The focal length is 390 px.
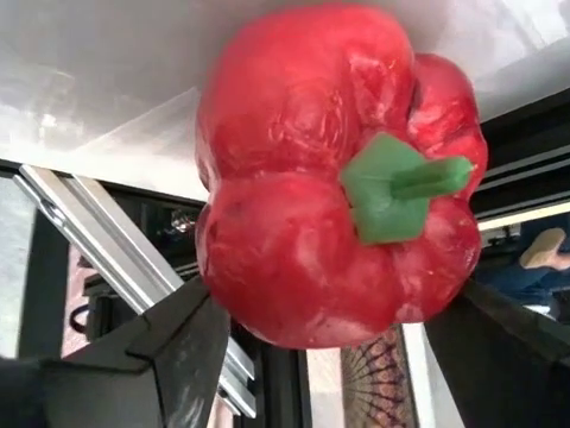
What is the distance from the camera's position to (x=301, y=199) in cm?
6.8

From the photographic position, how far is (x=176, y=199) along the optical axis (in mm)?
195

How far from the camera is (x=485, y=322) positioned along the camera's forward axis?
0.075m

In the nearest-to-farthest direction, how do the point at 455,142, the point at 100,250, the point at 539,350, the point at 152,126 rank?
the point at 539,350, the point at 455,142, the point at 152,126, the point at 100,250

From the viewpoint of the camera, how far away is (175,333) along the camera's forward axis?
0.221 feet

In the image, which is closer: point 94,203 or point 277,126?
point 277,126

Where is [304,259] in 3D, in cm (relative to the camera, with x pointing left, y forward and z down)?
(-0.3, 6.7, 0.8)

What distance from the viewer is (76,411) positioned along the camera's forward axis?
0.042 metres

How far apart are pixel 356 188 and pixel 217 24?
0.049 m

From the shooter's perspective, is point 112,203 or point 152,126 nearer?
point 152,126

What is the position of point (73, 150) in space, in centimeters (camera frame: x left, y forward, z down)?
(7.7, 14.1, -2.3)

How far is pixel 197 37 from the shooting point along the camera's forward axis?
0.295 feet

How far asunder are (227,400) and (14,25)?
6.96 inches

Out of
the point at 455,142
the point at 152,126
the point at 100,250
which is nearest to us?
the point at 455,142

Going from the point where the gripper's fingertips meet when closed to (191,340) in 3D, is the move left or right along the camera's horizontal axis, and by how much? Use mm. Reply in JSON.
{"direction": "left", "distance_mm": 29}

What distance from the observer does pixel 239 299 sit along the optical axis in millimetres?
73

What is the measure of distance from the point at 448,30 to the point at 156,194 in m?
0.145

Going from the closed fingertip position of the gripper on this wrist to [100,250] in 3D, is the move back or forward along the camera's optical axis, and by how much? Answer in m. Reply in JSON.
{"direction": "forward", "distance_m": 0.060}

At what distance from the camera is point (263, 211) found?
68mm

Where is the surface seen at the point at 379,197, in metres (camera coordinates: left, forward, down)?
(-0.017, 0.072, -0.003)

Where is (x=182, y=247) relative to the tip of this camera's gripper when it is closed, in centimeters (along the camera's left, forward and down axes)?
(8.5, 17.0, 0.5)

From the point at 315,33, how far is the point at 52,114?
0.090 meters

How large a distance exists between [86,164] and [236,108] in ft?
0.350

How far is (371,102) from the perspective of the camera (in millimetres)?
75

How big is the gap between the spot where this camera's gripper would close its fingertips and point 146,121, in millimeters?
75

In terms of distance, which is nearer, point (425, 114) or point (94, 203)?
point (425, 114)
